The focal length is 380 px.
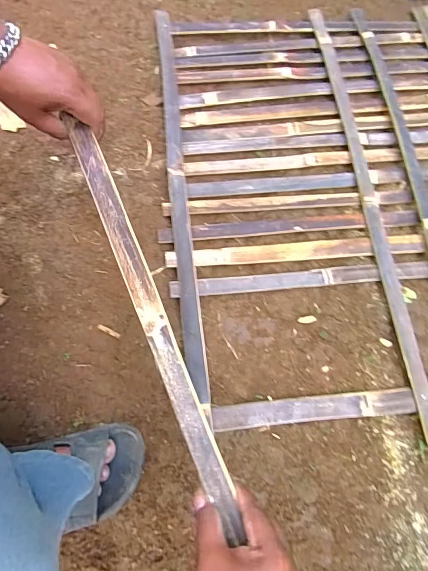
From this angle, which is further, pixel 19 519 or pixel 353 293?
pixel 353 293

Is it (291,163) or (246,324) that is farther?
(291,163)

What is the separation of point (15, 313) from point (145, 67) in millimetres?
567

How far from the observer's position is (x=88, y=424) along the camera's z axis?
58.5cm

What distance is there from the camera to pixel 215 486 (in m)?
0.376

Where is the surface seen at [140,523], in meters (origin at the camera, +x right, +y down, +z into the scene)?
(-0.103, 0.330, 0.556)

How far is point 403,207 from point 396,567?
1.880 ft

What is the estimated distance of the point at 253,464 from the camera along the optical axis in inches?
23.02

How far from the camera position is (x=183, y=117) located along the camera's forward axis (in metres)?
0.739

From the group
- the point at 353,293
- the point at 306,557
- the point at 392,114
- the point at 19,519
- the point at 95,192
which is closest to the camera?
the point at 19,519

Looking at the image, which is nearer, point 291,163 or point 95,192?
point 95,192

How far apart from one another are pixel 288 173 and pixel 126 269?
0.437 m

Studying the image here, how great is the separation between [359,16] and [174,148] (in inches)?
22.32

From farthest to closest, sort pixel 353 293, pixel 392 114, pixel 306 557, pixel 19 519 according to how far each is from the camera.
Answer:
pixel 392 114 → pixel 353 293 → pixel 306 557 → pixel 19 519

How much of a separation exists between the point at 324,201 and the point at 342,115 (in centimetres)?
21.1

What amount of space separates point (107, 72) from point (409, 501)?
37.49 inches

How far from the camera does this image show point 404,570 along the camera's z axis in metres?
0.561

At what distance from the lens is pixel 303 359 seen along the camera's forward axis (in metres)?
0.629

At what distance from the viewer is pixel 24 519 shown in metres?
0.221

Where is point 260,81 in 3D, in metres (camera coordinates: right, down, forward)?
(0.099, -0.438, 0.768)

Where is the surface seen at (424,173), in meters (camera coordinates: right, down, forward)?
(0.413, -0.224, 0.721)

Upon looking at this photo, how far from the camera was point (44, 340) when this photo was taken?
24.58 inches

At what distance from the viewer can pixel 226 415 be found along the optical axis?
0.595 m
